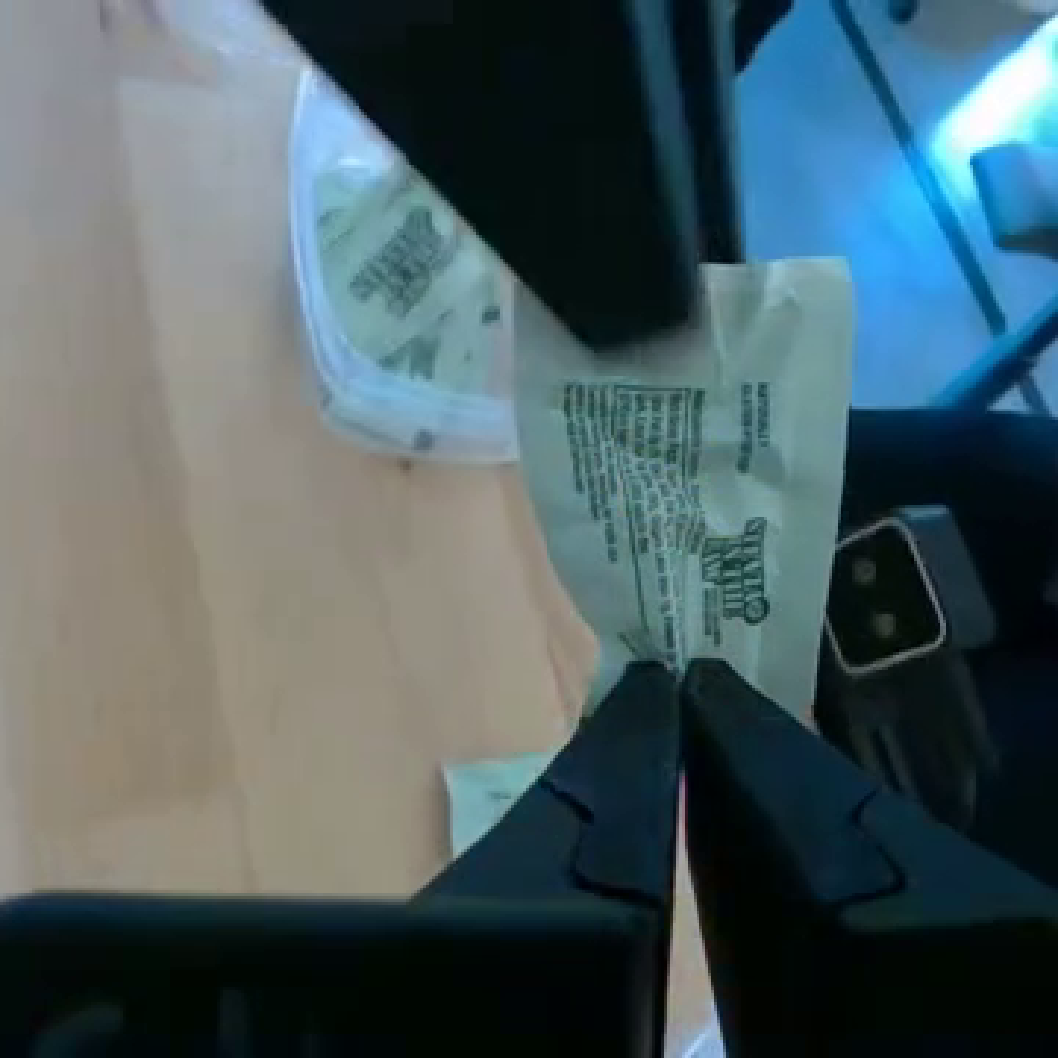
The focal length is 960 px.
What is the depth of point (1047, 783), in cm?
67.5
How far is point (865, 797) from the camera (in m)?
0.070
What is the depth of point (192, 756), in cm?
23.3
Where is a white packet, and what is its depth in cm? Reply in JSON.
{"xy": [680, 427], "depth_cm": 10.4}
